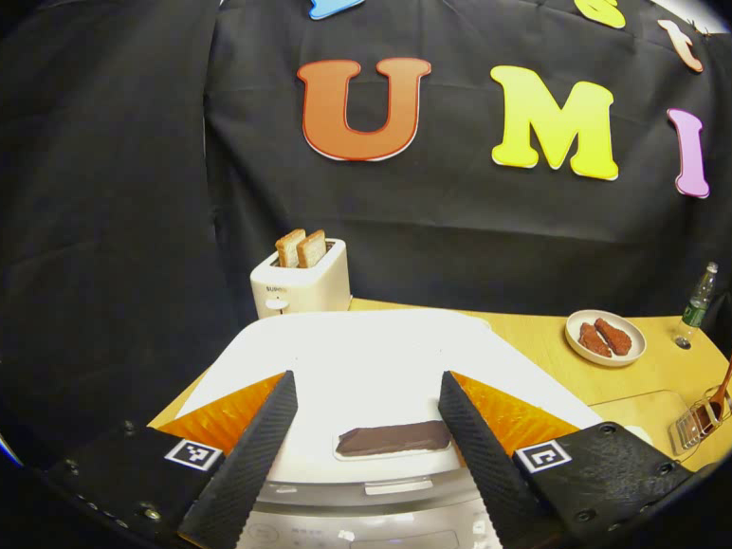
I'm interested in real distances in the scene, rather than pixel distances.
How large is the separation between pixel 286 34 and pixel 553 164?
2.660ft

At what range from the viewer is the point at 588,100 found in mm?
493

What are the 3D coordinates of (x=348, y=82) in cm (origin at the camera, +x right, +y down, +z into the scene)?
(-5.1, -54.0, 60.8)

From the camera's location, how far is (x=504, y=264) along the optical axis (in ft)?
2.334

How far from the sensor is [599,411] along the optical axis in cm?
32.8

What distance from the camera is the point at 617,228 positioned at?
1.959 ft

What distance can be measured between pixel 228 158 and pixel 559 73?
0.939 metres

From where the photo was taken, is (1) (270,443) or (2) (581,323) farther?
(2) (581,323)

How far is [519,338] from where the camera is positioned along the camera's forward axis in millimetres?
558

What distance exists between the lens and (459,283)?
2.487ft

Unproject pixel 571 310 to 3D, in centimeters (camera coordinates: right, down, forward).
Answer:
(58.5, 12.8, 71.8)

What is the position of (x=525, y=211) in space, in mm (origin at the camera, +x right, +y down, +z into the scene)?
(391, -170, 652)

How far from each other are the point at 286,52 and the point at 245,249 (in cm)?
64.8

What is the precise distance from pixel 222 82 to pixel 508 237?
905 mm

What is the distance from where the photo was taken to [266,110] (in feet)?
2.117

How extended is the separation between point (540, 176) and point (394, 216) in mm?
389

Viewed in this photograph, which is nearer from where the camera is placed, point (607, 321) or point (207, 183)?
point (607, 321)

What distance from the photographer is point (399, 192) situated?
2.310 feet

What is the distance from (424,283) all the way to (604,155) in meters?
0.640

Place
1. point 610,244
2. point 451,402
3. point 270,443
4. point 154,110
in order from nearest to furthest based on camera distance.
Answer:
point 270,443, point 451,402, point 154,110, point 610,244

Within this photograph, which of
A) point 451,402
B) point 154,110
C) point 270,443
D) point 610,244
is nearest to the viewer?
point 270,443

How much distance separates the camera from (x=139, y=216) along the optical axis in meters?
0.557

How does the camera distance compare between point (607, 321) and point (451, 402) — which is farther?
point (607, 321)
